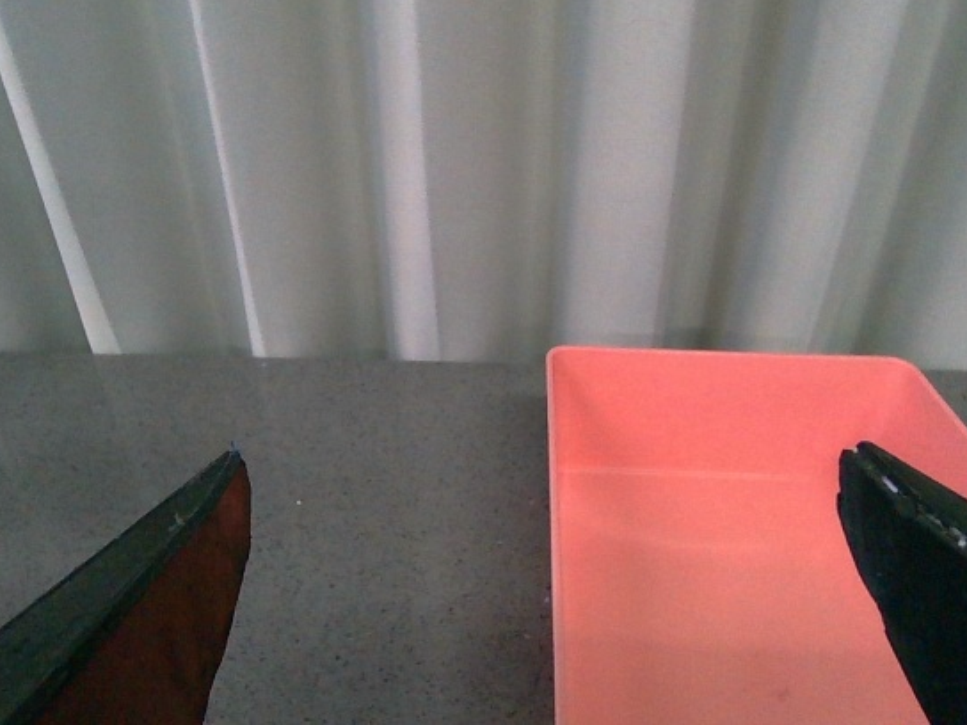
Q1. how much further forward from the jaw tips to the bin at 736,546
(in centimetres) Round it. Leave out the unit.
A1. 24

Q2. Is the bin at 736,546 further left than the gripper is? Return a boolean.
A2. False

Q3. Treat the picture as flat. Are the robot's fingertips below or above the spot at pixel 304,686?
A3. Above

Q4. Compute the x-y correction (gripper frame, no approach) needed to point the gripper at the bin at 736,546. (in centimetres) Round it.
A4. right 16, down 29

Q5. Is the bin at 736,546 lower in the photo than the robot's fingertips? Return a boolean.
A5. True

